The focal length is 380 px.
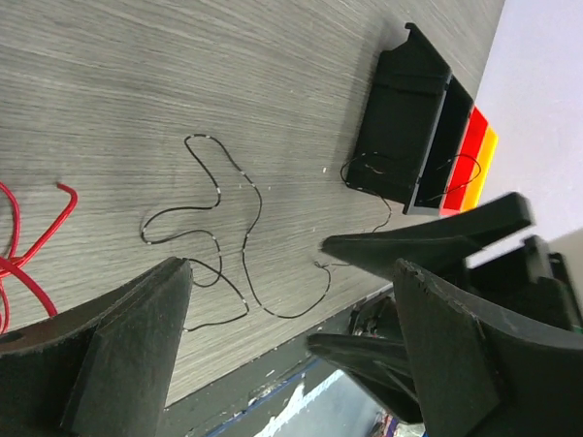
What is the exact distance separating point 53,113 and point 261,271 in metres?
0.21

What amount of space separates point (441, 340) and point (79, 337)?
8.4 centimetres

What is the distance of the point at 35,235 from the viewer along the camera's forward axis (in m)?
0.18

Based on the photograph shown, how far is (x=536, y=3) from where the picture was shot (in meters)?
0.71

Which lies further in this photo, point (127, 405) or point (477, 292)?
point (477, 292)

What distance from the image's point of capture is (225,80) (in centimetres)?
24.1

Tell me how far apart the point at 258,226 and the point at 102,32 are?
17.7 centimetres

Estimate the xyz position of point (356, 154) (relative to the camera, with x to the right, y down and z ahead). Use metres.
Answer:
(0.069, -0.068, 0.403)

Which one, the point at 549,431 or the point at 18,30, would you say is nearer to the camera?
the point at 549,431

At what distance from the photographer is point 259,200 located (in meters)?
0.30

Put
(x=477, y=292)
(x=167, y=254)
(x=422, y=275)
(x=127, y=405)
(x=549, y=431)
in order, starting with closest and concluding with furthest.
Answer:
(x=549, y=431), (x=127, y=405), (x=422, y=275), (x=477, y=292), (x=167, y=254)

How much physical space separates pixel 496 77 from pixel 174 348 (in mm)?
848

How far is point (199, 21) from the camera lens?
0.21 metres

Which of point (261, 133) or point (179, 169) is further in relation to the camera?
point (261, 133)

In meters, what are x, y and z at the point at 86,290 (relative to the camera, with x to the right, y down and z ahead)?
(-0.112, 0.039, 0.210)

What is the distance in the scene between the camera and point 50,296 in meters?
0.20

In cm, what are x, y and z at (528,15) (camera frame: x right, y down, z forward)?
(46.0, -39.4, 71.9)

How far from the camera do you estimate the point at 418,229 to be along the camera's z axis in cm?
23.5

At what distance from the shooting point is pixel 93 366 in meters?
0.08

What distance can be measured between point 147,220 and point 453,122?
36.7cm

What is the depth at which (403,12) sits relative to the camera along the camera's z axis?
1.305ft

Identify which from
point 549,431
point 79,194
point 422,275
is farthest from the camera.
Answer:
point 79,194

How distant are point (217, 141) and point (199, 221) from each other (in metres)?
0.06
